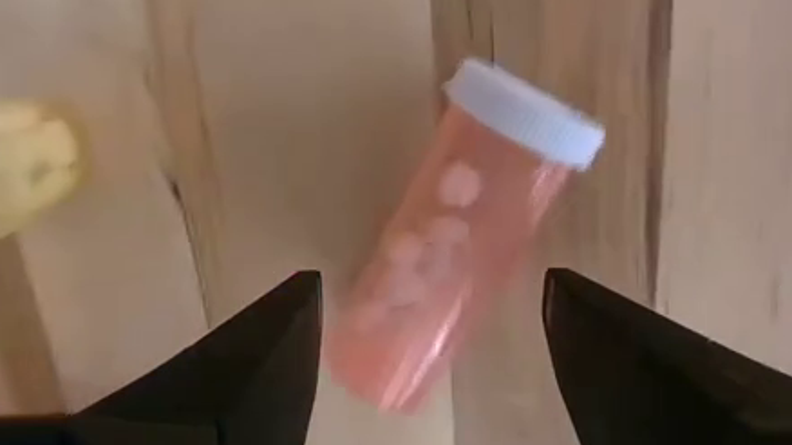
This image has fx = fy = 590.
**Homework: in the wrist camera image, how far above or below the gripper axis is the white cap, in centimetres? Return JSON. Positive means up.**
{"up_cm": 3.2}

**distance left right from fingers to the white cap, in centimetres? Return JSON. Positive means right.**
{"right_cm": 1.3}

**please estimate depth for the white cap
(Unit: centimetres) Return JSON.**
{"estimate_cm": 10.2}

